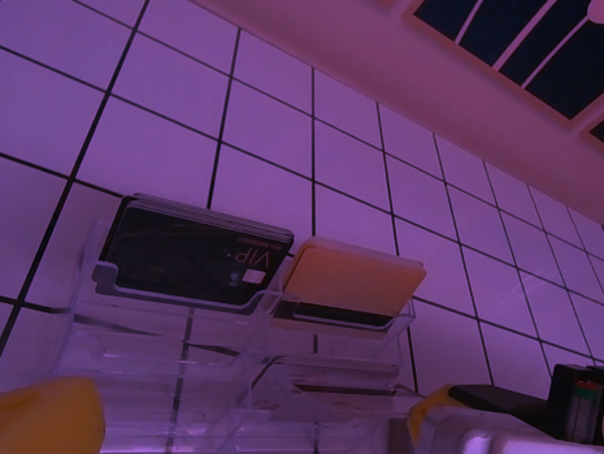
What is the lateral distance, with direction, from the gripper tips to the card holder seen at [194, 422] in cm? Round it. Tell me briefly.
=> Probably 9 centimeters left.
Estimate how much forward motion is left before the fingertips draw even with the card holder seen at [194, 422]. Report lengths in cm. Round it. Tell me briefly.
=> Roughly 15 centimeters ahead of the tips.
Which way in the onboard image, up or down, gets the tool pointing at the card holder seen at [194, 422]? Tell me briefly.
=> The answer is down.
